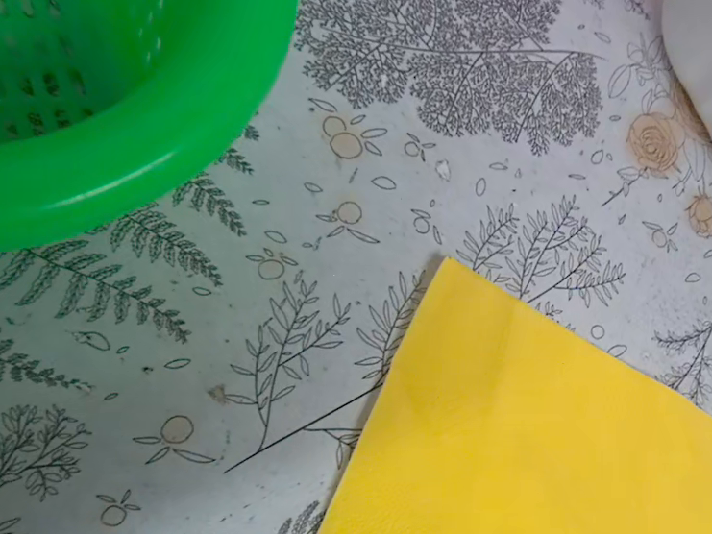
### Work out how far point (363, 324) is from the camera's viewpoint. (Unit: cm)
23.7

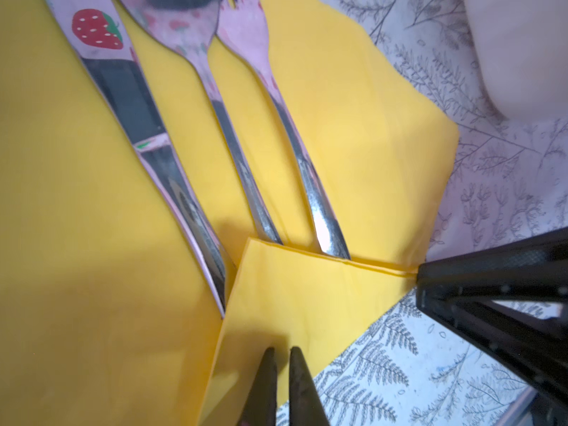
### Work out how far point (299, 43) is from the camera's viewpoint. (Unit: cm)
10.5

